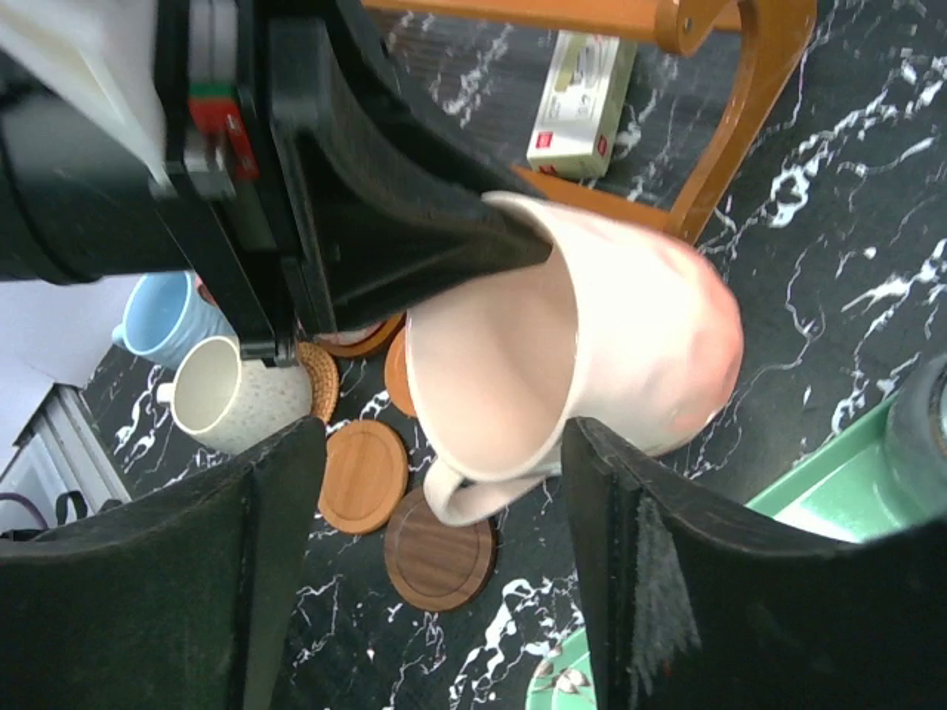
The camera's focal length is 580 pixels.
Q: If you were moving the green tray seen at (839, 494) instead, would you move it right or left, as the camera sees it, to put it dead centre?
A: Left.
Q: For the pink mug to be deleted by the crop, which half of the frame should be trimmed off, right or left?
A: Right.
